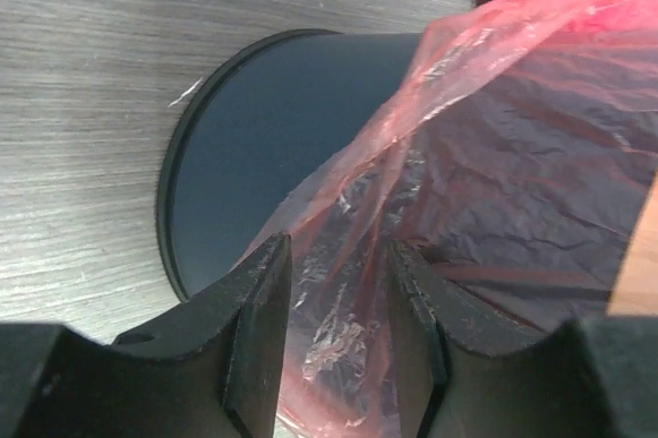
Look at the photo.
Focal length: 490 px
**Question:** Sideways distance, fingertips to the trash bag near <587, 155>, in cm? Answer in a sentence.
**Answer:** The left/right displacement of the trash bag near <587, 155> relative to the tool tip is 6.2 cm to the right.

